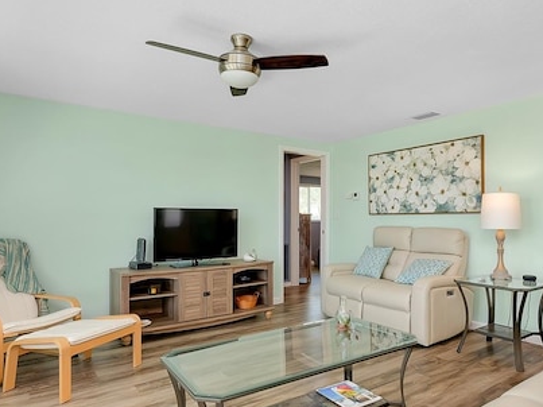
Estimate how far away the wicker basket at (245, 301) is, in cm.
434.8
